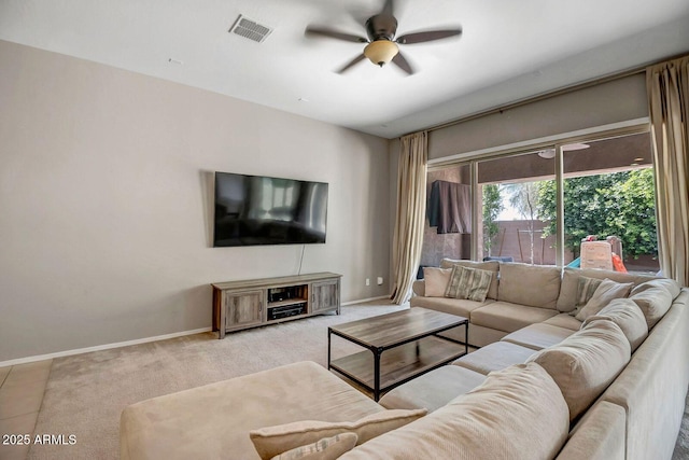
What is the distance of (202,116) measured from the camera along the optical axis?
3742 mm

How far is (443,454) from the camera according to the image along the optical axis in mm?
603

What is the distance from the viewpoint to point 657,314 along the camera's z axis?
172 centimetres

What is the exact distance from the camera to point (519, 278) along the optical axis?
3.45 m

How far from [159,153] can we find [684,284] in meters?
5.45

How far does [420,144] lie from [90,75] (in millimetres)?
4354

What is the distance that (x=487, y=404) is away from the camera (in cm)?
76

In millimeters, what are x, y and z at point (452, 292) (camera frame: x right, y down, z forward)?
(1308, 755, 3680)

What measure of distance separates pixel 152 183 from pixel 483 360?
3.66m

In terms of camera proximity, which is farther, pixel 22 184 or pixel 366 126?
pixel 366 126

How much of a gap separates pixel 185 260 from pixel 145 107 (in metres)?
1.77

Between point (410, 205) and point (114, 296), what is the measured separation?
422 centimetres

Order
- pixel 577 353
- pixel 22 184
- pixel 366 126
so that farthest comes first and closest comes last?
pixel 366 126
pixel 22 184
pixel 577 353

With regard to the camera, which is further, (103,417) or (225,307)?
(225,307)

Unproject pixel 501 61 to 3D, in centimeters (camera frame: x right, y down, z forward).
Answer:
(155, -166, 302)

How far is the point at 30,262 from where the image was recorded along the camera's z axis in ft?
9.30

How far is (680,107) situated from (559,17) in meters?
1.63

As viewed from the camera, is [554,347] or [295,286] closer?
[554,347]

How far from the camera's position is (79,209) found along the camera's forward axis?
3.04m

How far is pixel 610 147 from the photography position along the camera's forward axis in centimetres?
344

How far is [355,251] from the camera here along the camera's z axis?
527cm

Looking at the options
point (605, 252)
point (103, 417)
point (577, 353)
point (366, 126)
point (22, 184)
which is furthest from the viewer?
point (366, 126)

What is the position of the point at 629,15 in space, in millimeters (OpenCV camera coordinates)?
(2211, -1663, 2363)
